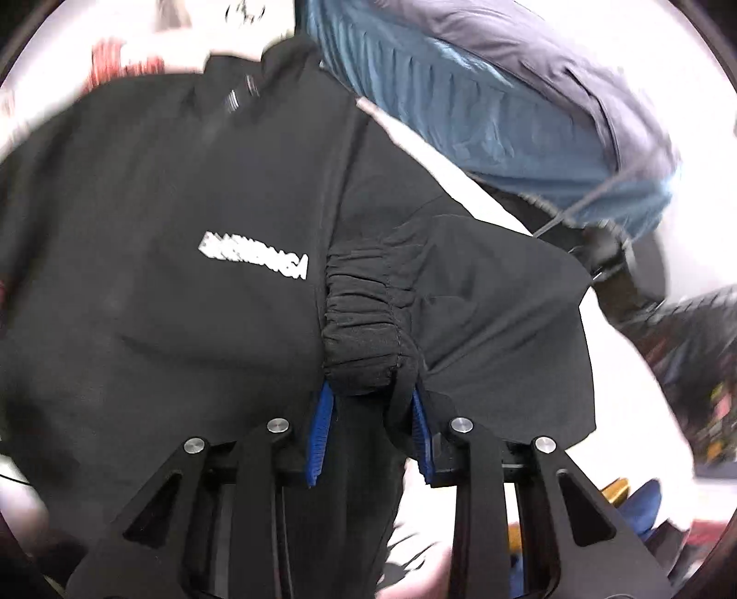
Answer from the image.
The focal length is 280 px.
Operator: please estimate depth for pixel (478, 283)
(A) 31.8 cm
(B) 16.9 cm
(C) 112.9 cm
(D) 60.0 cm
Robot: B
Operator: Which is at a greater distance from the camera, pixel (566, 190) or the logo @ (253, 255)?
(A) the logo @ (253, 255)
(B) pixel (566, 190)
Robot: B
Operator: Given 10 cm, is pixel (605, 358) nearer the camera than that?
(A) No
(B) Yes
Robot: A
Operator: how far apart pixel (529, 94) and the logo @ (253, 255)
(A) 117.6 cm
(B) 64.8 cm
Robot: B
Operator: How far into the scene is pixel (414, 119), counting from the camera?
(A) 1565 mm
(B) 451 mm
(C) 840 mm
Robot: C
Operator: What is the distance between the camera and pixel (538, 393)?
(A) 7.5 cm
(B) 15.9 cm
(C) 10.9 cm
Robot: B
